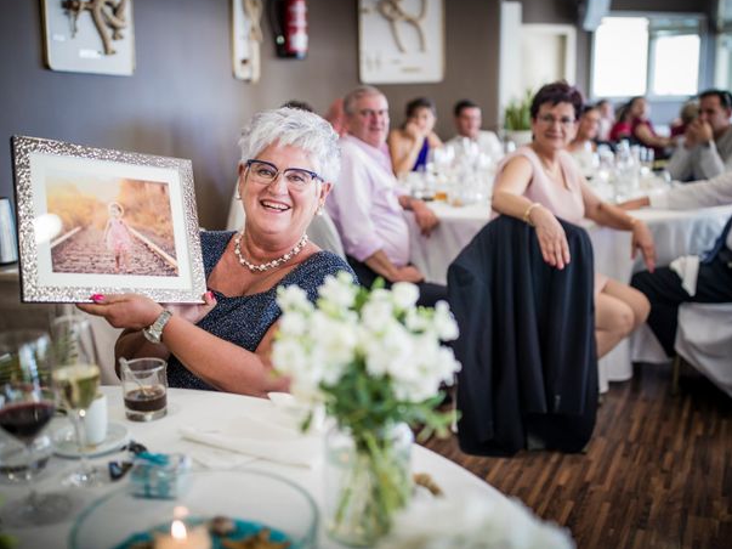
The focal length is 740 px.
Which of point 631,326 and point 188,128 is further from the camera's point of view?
point 188,128

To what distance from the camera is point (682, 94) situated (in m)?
12.2

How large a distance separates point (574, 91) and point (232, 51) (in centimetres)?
238

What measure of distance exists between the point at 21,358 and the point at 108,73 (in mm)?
2628

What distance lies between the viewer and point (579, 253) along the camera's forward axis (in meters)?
2.67

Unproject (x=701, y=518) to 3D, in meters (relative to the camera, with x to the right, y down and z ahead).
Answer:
(1.17, 0.85, 2.57)

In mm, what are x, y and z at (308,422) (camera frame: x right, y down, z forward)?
(-69, 179, 896)

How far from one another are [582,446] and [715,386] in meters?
1.37

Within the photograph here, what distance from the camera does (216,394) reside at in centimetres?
156

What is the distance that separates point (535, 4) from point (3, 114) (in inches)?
367

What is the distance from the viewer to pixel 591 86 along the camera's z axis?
11393 millimetres

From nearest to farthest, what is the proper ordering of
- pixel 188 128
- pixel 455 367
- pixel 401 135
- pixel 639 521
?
pixel 455 367
pixel 639 521
pixel 188 128
pixel 401 135

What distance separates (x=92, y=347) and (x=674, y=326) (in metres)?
3.34

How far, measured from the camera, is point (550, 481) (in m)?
2.89

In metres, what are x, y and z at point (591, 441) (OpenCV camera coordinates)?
(1.01, 0.74, 3.28)

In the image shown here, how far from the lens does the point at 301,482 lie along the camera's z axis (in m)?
1.17

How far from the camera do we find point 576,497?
2.76 metres

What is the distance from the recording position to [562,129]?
3.39 meters

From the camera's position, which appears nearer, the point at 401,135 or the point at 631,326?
the point at 631,326

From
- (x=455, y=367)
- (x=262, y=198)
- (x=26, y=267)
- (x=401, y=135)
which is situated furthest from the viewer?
(x=401, y=135)

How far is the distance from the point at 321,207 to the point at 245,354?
0.54 metres

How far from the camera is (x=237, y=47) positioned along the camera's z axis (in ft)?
16.0

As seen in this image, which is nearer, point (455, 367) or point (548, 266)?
point (455, 367)
